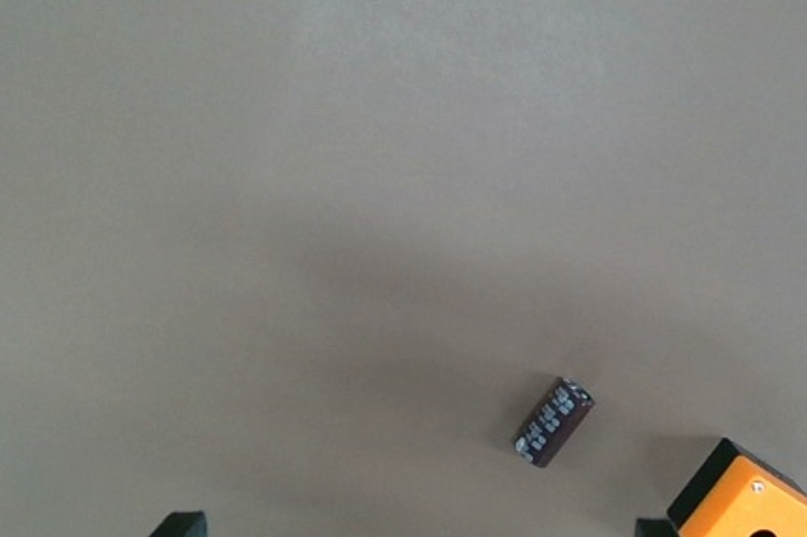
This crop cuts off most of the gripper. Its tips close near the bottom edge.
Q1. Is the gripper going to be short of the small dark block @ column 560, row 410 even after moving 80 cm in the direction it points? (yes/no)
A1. no

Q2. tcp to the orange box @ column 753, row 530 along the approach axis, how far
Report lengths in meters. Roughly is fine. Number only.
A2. 0.31

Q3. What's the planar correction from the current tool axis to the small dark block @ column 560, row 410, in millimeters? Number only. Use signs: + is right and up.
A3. [73, -78]

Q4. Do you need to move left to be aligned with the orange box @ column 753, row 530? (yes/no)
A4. no

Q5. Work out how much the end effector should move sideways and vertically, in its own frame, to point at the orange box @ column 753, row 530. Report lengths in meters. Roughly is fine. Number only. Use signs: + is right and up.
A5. [0.20, -0.15]

